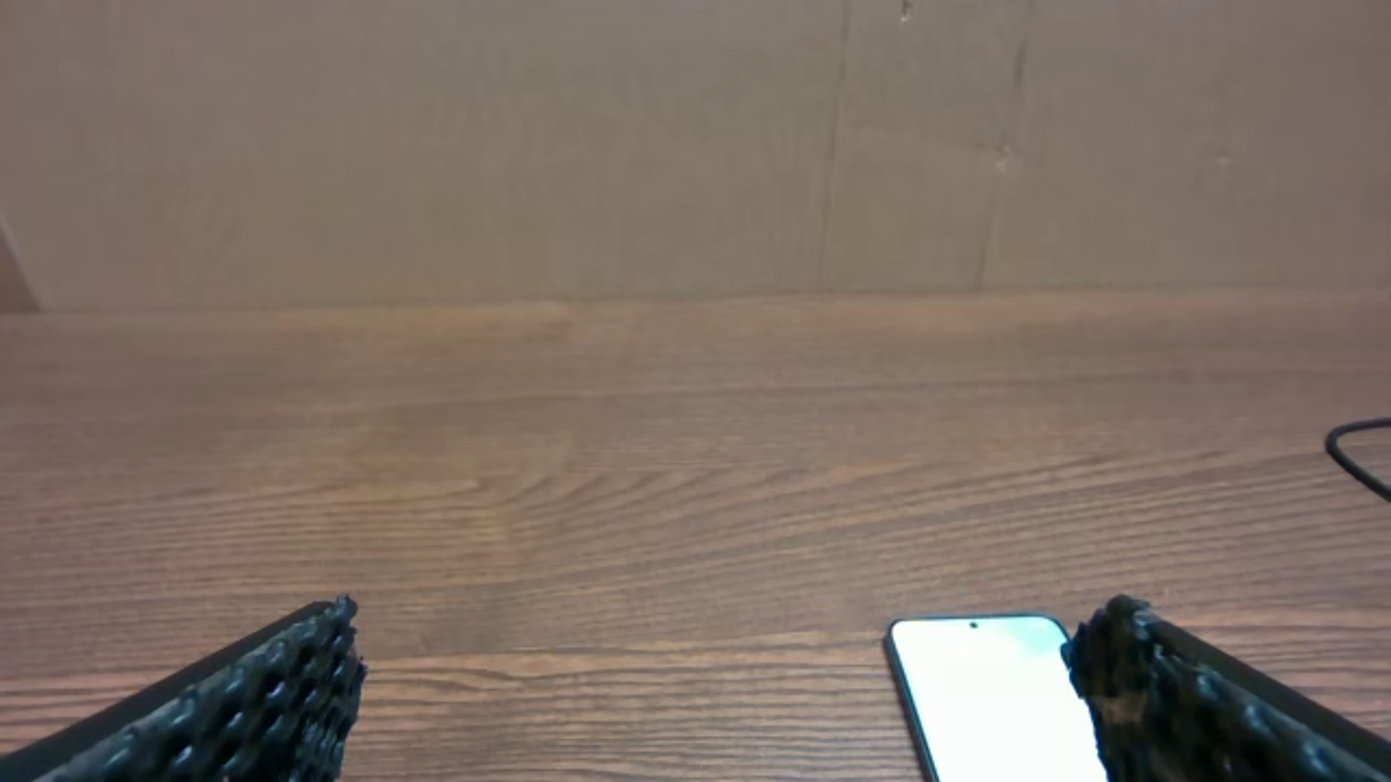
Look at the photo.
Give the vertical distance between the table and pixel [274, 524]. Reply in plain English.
Its height is 0.0 centimeters.
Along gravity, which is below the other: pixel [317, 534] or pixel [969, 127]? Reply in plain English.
It's pixel [317, 534].
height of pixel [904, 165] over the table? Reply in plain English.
It's 10.9 centimeters up.
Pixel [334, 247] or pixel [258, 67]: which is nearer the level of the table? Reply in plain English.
Pixel [334, 247] is lower.
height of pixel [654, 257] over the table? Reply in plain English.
It's 3.5 centimeters up.
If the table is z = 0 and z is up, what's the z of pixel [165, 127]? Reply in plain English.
It's 14.7 centimeters up.
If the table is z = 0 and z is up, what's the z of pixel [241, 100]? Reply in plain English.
Its height is 16.6 centimeters.
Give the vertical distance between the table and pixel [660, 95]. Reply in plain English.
Its height is 16.5 centimeters.
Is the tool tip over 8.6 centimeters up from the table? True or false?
True
